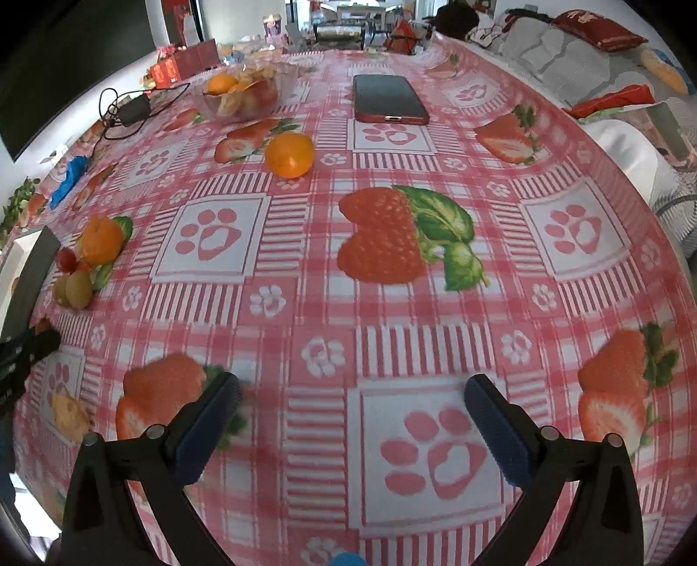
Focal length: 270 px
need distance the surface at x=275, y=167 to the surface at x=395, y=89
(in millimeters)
215 mm
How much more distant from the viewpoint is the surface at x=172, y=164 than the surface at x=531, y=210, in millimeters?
39 mm
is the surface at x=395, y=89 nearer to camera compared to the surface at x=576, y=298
no
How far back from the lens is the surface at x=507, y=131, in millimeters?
199 mm
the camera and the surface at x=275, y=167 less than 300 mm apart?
yes
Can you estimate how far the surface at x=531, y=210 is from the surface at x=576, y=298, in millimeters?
75 mm
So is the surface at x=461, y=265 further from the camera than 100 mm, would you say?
yes
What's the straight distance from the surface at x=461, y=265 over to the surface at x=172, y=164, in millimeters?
271 mm
